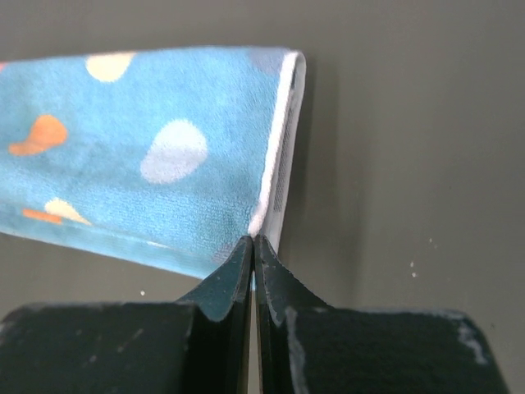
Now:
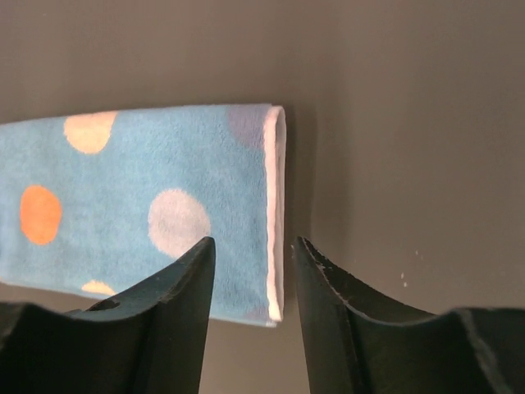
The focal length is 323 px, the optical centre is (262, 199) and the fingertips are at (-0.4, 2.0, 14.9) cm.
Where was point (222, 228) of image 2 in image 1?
[218, 160]
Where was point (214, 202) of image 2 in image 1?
[217, 133]
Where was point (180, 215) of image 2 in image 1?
[180, 147]
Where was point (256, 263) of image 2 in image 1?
[245, 194]
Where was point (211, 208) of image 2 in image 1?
[212, 139]
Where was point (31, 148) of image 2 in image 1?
[50, 74]
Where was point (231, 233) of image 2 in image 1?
[226, 165]
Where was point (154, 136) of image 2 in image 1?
[172, 64]
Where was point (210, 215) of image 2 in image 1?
[210, 147]
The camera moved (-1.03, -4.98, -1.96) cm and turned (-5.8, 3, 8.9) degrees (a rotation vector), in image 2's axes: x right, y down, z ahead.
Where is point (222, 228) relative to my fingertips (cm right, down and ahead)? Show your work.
Match in image 1: (218, 160)
Lens distortion: small
With the camera's turn undone = (218, 160) rotated by (5.8, -3, -8.9) degrees = (192, 135)
Shift in y = 135 - 228 = -93 px
Pixels from centre = 135 - 199 = -64 px
Depth = (focal length × move down - pixels from centre × move ahead) / shift = (323 × (-4.98) - (-64) × (-1.96)) / (-93) = (-1608.54 - 125.44) / (-93) = -1733.98 / (-93) = 18.6 cm
Right of the camera = (x - centre x) × depth / focal length = (222 - 262) × 18.6 / 323 = -2.3 cm
Down from the camera = (y - centre y) × depth / focal length = (228 - 199) × 18.6 / 323 = 1.7 cm
From the fingertips = (right, down, depth) - fingertips = (-2.3, 1.7, 18.6) - (-0.4, 2.0, 14.9) = (-1.9, -0.3, 3.7) cm
Between the fingers? no
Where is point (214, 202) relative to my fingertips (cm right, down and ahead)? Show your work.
Match in image 1: (217, 133)
Lens distortion: small
With the camera's turn undone = (217, 133) rotated by (5.8, -3, -8.9) degrees = (186, 107)
Shift in y = 107 - 202 = -95 px
Pixels from centre = 107 - 199 = -92 px
Depth = (focal length × move down - pixels from centre × move ahead) / shift = (323 × (-4.98) - (-92) × (-1.96)) / (-95) = (-1608.54 - 180.32) / (-95) = -1788.86 / (-95) = 18.8 cm
Right of the camera = (x - centre x) × depth / focal length = (214 - 262) × 18.8 / 323 = -2.8 cm
Down from the camera = (y - centre y) × depth / focal length = (202 - 199) × 18.8 / 323 = 0.2 cm
From the fingertips = (right, down, depth) - fingertips = (-2.8, 0.2, 18.8) - (-0.4, 2.0, 14.9) = (-2.4, -1.8, 3.9) cm
Between the fingers? no
